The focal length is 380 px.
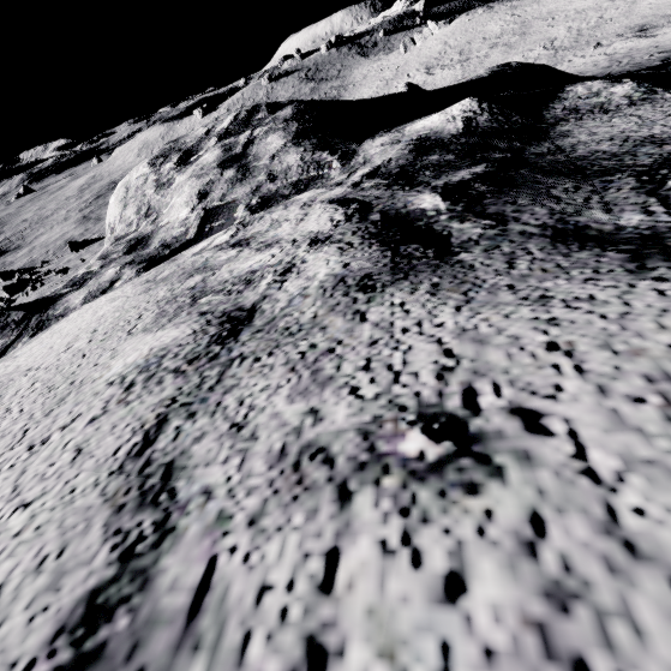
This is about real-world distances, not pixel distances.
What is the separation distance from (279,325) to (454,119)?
304 cm

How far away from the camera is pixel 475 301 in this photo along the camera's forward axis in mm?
1149

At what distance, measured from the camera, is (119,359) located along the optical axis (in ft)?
5.15

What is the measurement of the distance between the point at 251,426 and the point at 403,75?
7533 cm

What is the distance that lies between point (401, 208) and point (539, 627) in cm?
178

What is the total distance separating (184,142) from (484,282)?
645cm

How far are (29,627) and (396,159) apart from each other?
9.89 feet

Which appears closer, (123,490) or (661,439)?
(661,439)

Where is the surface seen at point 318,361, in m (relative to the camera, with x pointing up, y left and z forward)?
(-0.07, 0.05, 1.12)

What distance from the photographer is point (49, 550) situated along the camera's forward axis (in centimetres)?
84

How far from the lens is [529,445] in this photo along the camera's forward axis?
685 mm

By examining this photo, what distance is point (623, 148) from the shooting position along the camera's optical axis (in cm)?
201

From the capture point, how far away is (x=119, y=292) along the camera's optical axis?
2926 mm

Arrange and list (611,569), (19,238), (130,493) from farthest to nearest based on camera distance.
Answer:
(19,238)
(130,493)
(611,569)

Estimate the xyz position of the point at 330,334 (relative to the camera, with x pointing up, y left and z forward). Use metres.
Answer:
(0.01, 0.02, 1.24)

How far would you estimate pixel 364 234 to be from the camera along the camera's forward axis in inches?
71.1

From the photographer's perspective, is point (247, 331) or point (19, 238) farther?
point (19, 238)

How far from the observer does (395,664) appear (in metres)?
0.49

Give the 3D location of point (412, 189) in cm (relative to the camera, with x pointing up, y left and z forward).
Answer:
(86, -45, 221)

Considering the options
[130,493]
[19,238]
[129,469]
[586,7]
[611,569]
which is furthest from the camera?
[19,238]

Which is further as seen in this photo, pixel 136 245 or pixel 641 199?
pixel 136 245

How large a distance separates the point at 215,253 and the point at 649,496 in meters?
2.46

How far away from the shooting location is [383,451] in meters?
0.77
